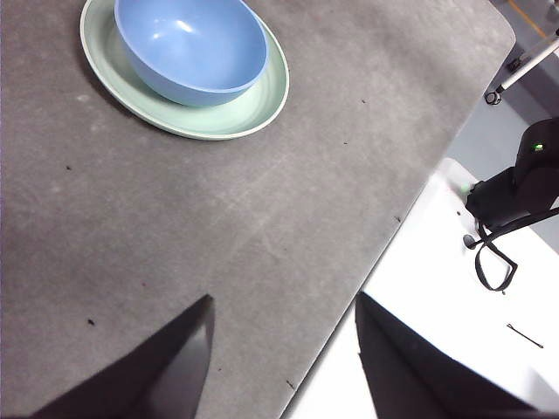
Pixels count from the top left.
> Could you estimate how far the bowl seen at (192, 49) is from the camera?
16.1 in.
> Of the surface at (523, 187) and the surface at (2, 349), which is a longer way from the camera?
The surface at (523, 187).
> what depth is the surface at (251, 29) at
15.8 in.
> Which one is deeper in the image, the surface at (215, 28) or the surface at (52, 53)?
The surface at (215, 28).
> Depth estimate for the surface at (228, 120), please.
15.6 in.
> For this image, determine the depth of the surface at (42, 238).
11.2 in.
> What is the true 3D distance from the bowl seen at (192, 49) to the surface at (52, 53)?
5.0 in.
